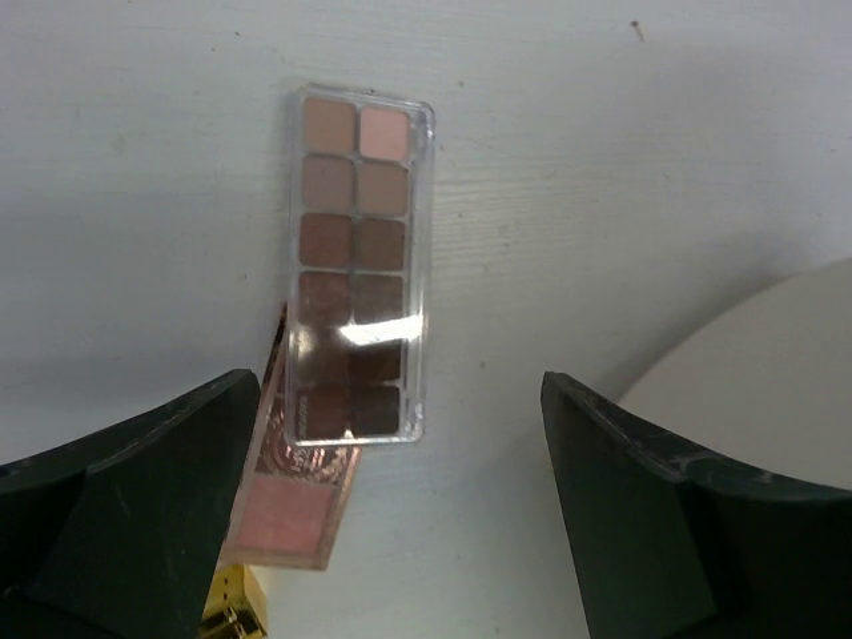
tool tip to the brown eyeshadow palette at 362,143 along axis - 9 centimetres
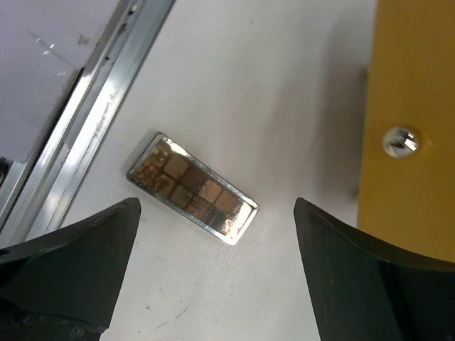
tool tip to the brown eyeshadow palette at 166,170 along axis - 9 centimetres
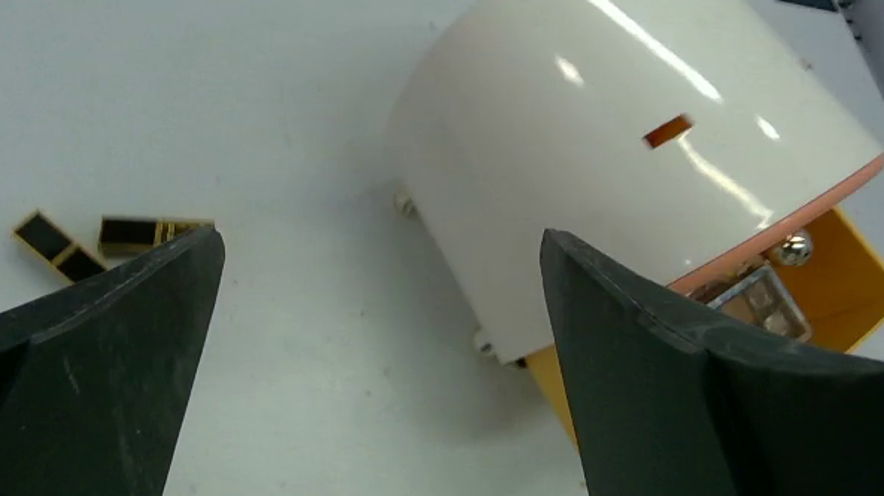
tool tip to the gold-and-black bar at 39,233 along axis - 13 centimetres
